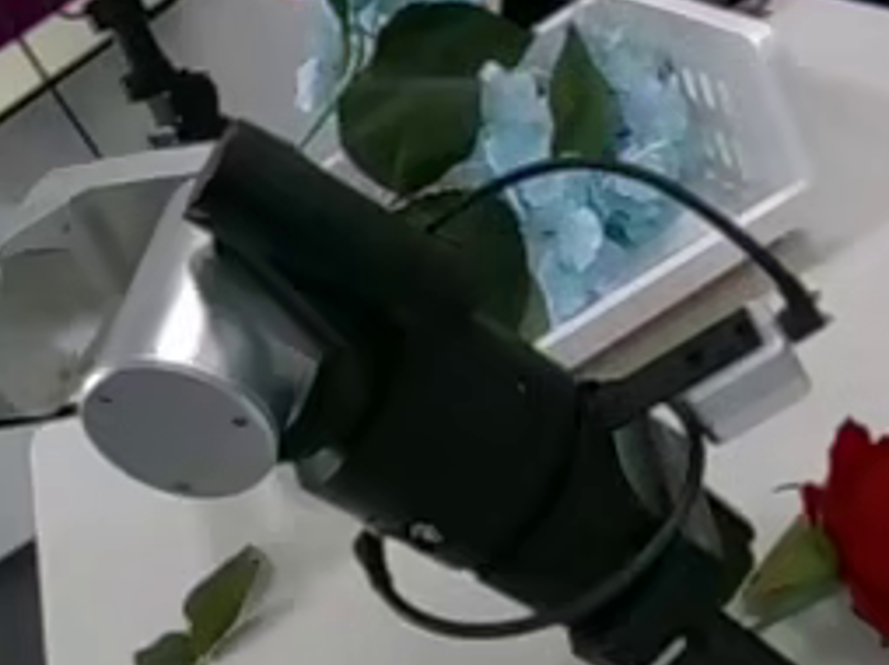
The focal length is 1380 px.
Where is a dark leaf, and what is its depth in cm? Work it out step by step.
Position in the image: (582, 106)
Edges: (584, 40), (584, 155)
Span in pixels = 155 - 40 = 115 px
Actual span ≈ 7.1 cm
Depth = focal length * actual span / span in pixels = 1380 * 7.1 / 115 = 85.2 cm
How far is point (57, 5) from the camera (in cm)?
214.1
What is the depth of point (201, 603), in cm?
79.6
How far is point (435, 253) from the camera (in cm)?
45.1
